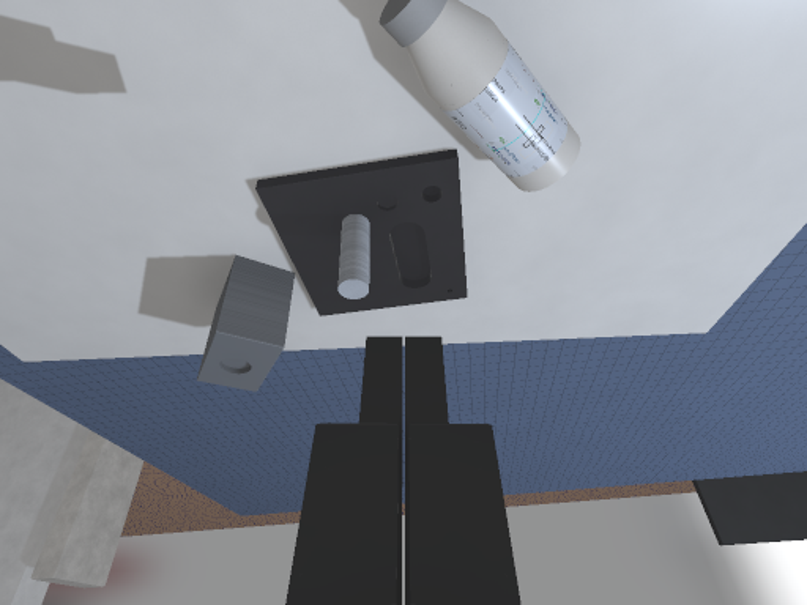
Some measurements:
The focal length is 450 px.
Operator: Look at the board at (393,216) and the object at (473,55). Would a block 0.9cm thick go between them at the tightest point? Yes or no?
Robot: yes
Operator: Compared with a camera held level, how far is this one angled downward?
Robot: around 38 deg
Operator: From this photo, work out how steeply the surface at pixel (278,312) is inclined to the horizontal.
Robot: around 90 deg
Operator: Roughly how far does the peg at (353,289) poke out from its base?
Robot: around 5.9cm
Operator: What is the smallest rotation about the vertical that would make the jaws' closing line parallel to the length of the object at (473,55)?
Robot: around 46 deg
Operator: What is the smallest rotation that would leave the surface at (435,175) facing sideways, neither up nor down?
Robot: around 90 deg
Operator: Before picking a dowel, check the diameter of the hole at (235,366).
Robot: around 2.3cm
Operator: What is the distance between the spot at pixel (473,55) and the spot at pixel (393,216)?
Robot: around 12.7cm
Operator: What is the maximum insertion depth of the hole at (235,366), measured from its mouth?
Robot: around 0.5cm
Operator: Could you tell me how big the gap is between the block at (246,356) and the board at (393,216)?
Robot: around 0.7cm
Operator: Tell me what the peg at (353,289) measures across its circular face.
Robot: around 1.9cm
